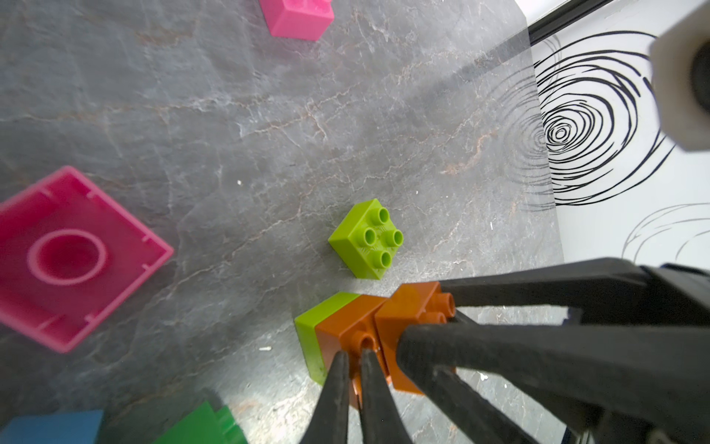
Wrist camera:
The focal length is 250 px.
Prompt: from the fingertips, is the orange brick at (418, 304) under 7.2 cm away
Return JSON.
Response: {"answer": true}

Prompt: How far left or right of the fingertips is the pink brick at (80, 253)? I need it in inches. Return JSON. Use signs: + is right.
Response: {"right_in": -3.0}

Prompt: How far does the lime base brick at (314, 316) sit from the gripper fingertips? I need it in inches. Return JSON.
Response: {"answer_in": 1.2}

